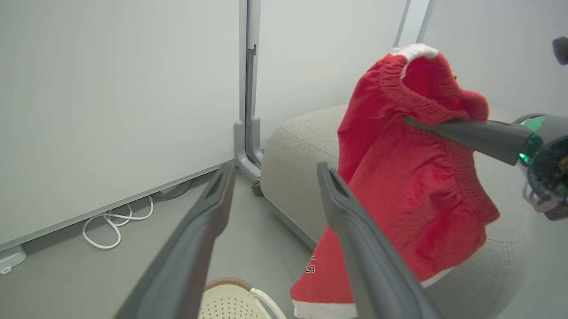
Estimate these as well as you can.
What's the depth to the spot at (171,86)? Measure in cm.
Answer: 59.6 centimetres
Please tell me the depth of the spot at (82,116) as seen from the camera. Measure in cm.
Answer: 48.5 centimetres
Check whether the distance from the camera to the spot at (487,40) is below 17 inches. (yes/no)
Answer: no
